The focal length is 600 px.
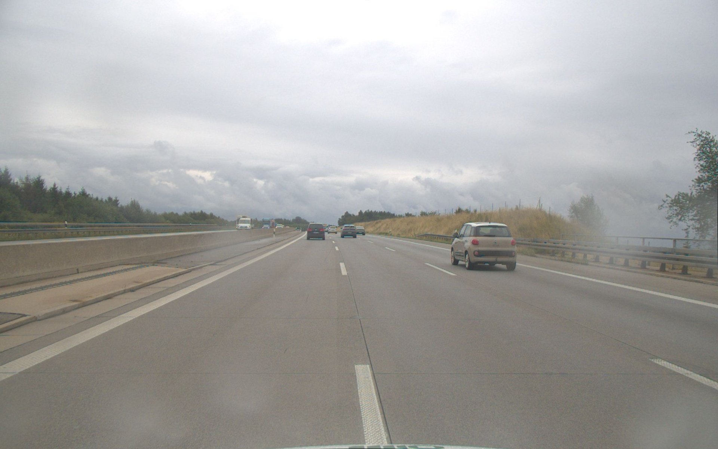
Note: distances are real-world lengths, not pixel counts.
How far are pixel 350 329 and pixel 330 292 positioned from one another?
5191 millimetres

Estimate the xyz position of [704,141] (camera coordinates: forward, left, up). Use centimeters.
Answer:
(6833, -3842, 852)

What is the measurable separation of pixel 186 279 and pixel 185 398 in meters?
11.8

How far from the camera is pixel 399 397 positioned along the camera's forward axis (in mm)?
5480

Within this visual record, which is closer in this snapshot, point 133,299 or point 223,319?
point 223,319

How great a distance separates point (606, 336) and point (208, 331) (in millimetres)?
5694

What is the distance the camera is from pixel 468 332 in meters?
8.88

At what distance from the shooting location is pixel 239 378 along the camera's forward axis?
6099 mm

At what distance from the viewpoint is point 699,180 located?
221 feet

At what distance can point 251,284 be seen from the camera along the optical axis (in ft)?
50.7

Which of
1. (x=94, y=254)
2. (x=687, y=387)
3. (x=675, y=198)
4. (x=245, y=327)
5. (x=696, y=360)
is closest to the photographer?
(x=687, y=387)

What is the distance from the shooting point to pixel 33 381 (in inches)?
232

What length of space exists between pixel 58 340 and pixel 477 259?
14.8 meters

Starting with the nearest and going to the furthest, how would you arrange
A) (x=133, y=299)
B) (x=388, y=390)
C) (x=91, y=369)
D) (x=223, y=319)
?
(x=388, y=390)
(x=91, y=369)
(x=223, y=319)
(x=133, y=299)

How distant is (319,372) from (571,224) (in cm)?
5155

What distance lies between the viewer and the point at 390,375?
20.6ft

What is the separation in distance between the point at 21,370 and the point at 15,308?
4.39 metres

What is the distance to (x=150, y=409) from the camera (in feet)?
16.6

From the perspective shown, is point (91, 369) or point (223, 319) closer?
point (91, 369)

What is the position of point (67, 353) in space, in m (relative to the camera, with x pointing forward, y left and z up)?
(7.17, 3.53, -1.50)

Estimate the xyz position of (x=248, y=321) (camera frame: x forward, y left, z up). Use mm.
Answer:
(9663, 1856, -1527)

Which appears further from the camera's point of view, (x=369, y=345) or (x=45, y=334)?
(x=45, y=334)

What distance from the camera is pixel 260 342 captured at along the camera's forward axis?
797 cm
